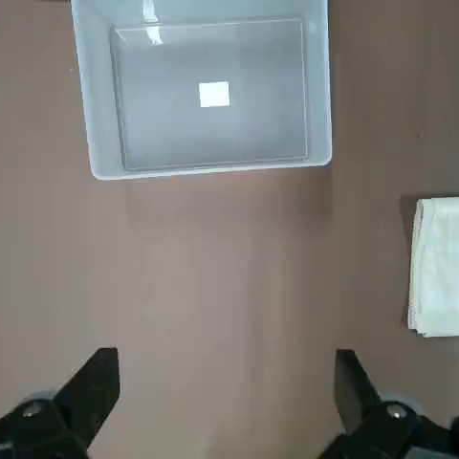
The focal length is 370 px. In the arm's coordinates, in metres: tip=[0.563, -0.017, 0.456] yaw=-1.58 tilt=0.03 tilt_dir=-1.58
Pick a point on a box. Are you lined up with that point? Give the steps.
Box: pixel (202, 169)
Where the gripper would land: (239, 230)
Error right in the picture ≈ -0.049 m
Error up in the picture ≈ 0.095 m
Picture right, in the arm's axes = (cos(yaw), sin(yaw)) = (cos(-1.58), sin(-1.58)) = (-0.009, -1.000)
Picture up, in the arm's axes = (-sin(yaw), cos(yaw)) = (1.000, -0.009)
Move = error right × picture right + error up × picture up = -0.049 × (-0.009, -1.000) + 0.095 × (1.000, -0.009) = (0.095, 0.048) m
Goal = tip + move = (0.563, -0.017) + (0.095, 0.048) = (0.658, 0.031) m
Length of the move = √(0.095² + 0.048²) = 0.106 m
Lined up (within 0.02 m)? 0.106 ≥ 0.02, so no
